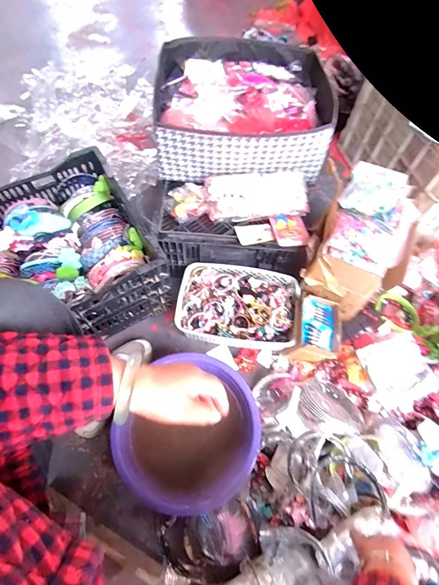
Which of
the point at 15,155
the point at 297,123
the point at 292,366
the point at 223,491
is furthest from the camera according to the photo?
the point at 15,155

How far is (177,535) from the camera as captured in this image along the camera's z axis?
63.4cm

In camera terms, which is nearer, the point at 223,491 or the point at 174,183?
the point at 223,491

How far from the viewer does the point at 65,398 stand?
0.285 meters

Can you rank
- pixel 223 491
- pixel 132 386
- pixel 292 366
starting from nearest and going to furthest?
1. pixel 132 386
2. pixel 223 491
3. pixel 292 366

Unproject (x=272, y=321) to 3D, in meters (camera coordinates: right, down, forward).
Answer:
(0.127, 0.070, 0.761)

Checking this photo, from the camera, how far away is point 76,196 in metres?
0.808

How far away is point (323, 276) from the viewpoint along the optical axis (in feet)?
2.268

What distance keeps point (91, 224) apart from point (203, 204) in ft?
0.970

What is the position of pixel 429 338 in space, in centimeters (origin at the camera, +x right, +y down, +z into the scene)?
(55.4, 12.2, 83.3)

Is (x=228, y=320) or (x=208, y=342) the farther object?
(x=208, y=342)

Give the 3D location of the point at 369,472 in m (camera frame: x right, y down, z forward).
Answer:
(0.286, 0.344, 0.602)

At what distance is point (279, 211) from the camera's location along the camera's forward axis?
0.757 metres

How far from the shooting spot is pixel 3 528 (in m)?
0.202

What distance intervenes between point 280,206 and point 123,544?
80.6 centimetres

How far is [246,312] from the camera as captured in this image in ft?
2.504

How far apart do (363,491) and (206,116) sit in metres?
0.844

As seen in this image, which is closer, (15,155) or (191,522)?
(191,522)

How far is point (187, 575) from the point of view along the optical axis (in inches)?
23.58

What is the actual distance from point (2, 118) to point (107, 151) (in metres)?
0.339

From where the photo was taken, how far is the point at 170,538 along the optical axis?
0.632 metres

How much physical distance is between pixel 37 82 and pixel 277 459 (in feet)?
4.348

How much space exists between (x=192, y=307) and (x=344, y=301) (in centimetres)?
36.5
